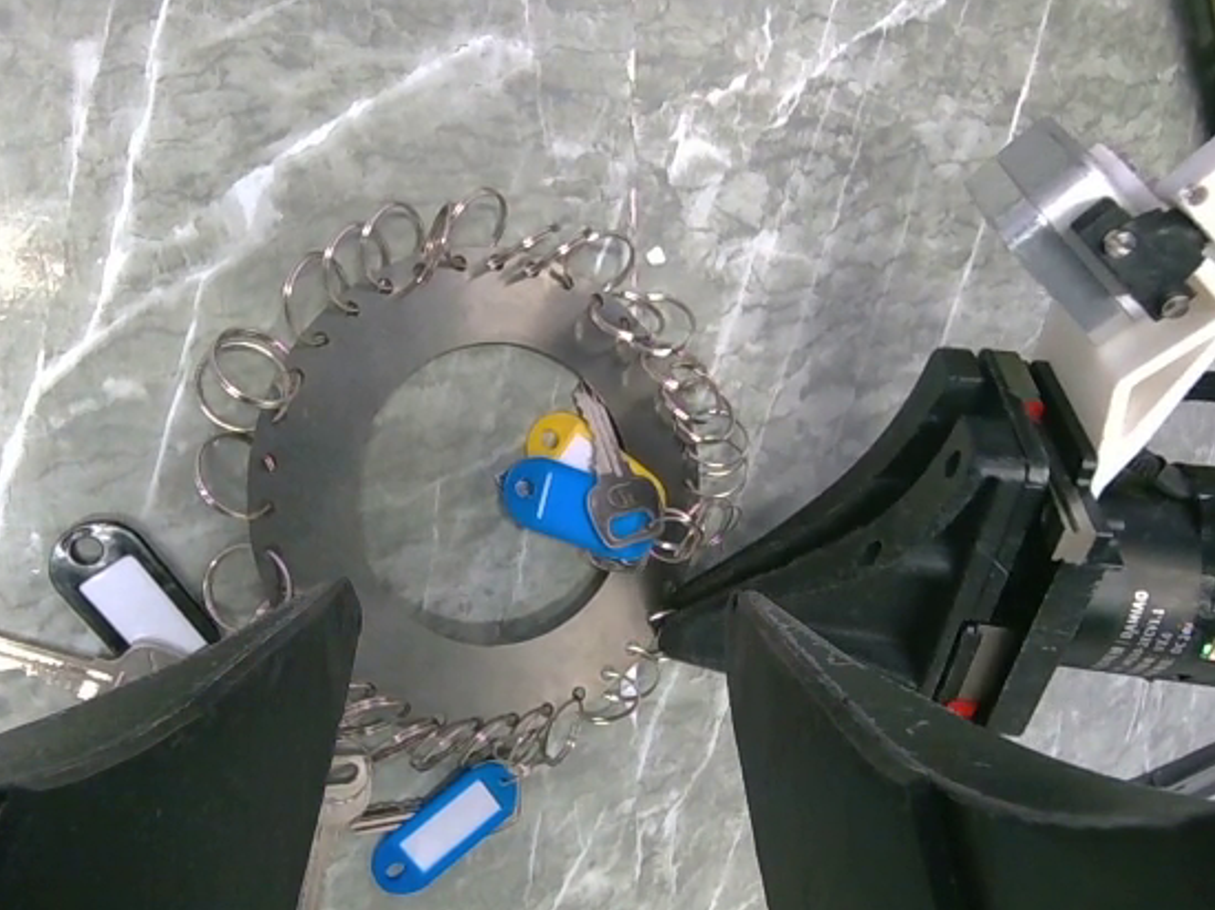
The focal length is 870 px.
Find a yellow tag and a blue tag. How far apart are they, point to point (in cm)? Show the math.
Yellow tag: pixel (557, 438), depth ≈ 25.8 cm
Blue tag: pixel (478, 802), depth ≈ 26.1 cm
Offset in the image plane ≈ 11.2 cm
Depth offset = 26.1 - 25.8 = 0.3 cm
Distance = √(offset in the image plane² + depth offset²) = √(11.2² + 0.3²) = 11.2 cm
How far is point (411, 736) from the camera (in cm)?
24.8
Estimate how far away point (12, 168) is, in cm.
18.8
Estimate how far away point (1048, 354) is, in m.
0.216
